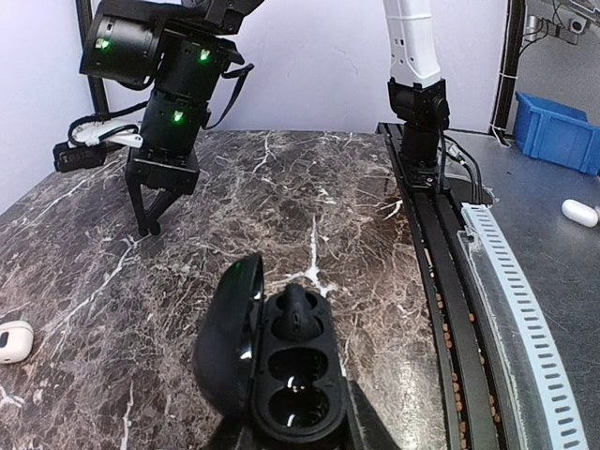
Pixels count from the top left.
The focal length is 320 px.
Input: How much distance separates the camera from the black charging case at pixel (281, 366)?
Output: 8.5 cm
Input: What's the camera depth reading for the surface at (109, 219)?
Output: 40.8 cm
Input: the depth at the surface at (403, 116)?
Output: 44.8 cm
